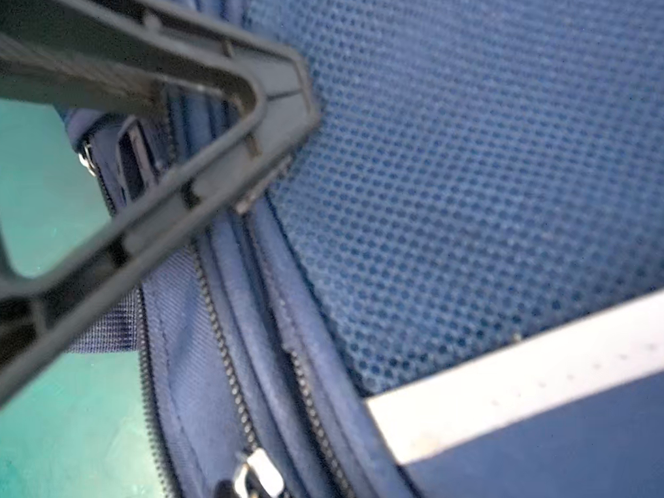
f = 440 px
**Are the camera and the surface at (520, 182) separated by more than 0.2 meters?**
no

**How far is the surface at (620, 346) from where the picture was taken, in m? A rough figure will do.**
0.08 meters

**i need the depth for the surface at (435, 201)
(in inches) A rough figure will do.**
3 inches

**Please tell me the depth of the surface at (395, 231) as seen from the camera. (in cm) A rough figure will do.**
8 centimeters

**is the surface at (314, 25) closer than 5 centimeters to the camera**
no

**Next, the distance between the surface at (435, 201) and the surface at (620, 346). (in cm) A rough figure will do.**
3 centimeters

